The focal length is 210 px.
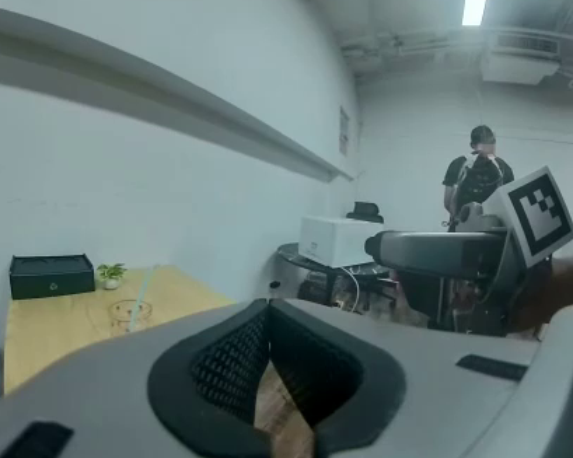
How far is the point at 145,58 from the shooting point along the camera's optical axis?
449mm

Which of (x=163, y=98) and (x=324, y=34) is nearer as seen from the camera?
(x=163, y=98)

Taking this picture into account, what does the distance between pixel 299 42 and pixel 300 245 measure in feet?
4.90

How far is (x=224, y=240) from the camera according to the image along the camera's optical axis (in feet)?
3.75

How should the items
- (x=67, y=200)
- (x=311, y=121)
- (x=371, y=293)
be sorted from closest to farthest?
(x=67, y=200) → (x=311, y=121) → (x=371, y=293)

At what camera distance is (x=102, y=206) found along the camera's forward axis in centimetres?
57.8

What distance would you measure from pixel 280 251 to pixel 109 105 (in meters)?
1.22

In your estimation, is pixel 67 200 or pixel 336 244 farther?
pixel 336 244

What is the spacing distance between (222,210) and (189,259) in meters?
0.31

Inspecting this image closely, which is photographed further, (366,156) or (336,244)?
(366,156)

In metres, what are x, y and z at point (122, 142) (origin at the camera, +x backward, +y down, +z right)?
(-0.589, -0.303, -0.591)

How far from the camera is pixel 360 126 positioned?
287.7 cm

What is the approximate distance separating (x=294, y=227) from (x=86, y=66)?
170.7 cm

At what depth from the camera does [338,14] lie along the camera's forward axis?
1.55m

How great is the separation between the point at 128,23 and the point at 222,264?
1160mm

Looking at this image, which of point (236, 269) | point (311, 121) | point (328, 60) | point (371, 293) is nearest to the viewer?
point (236, 269)

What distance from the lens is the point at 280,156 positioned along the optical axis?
1.50 m

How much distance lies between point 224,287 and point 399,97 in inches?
129.20

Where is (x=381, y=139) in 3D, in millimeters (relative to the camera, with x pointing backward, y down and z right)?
(-2765, -1248, 1393)

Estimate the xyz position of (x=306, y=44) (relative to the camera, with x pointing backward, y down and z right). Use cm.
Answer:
(-133.1, -147.6, 19.8)

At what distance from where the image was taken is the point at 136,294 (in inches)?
21.93

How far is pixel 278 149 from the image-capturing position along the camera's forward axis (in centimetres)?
146.0

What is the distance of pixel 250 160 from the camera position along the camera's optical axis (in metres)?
1.22
